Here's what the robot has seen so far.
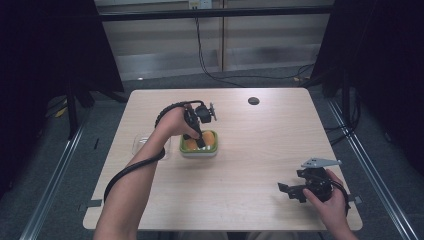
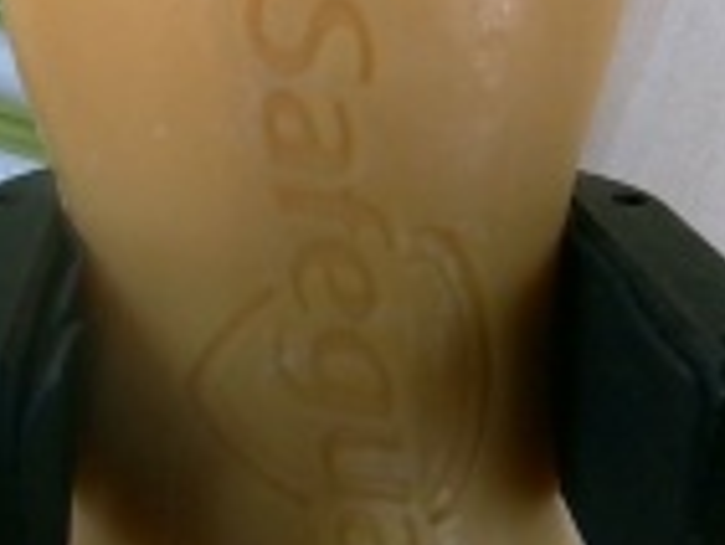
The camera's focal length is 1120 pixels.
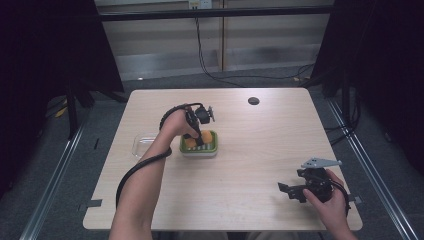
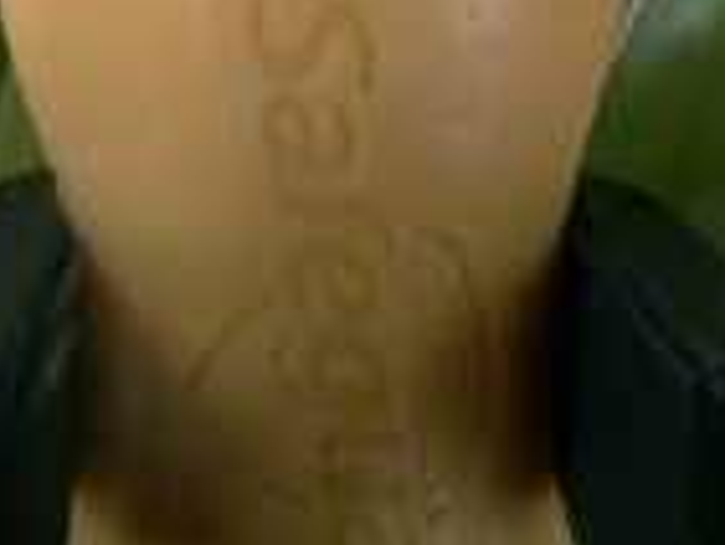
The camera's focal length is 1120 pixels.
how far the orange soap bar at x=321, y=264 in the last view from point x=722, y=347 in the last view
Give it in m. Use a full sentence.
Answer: From the orange soap bar at x=321, y=264 in the last view to point x=722, y=347 in the last view it is 0.026 m.
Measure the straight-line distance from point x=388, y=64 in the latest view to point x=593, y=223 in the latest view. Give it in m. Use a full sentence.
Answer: The 3D distance between point x=388, y=64 in the latest view and point x=593, y=223 in the latest view comes to 0.025 m.
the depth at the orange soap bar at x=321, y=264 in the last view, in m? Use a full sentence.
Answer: From where the picture was taken, the orange soap bar at x=321, y=264 in the last view is about 0.078 m away.
